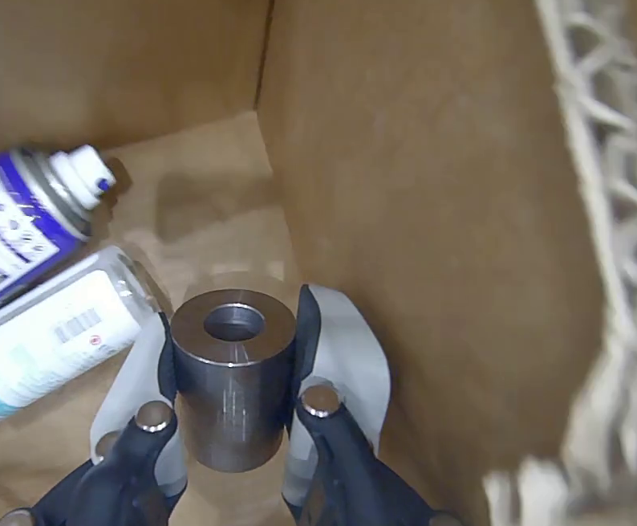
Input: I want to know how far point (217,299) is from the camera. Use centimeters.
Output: Roughly 11 cm
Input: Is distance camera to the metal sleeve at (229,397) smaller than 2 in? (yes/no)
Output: No
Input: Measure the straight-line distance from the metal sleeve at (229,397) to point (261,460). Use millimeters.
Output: Roughly 31 mm
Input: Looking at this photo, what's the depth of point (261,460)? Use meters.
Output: Roughly 0.12 m
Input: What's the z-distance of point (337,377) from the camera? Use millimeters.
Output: Roughly 92 mm
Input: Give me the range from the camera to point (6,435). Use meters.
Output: Roughly 0.15 m
